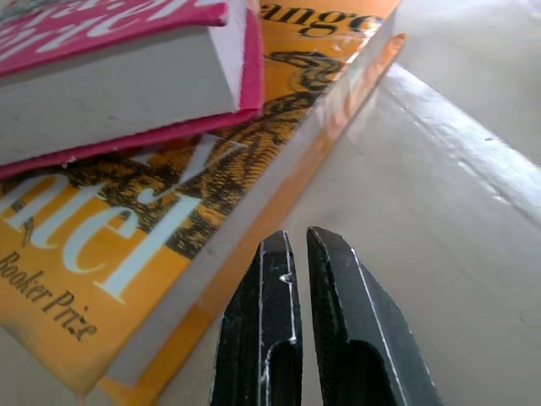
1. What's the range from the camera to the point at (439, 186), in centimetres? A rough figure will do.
13 centimetres
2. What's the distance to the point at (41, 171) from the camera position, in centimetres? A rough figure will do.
13 centimetres
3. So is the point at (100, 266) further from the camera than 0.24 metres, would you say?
no
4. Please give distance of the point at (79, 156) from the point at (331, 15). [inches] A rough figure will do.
5 inches
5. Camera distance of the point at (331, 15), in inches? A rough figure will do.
6 inches
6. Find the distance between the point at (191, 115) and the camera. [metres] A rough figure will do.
0.11 metres
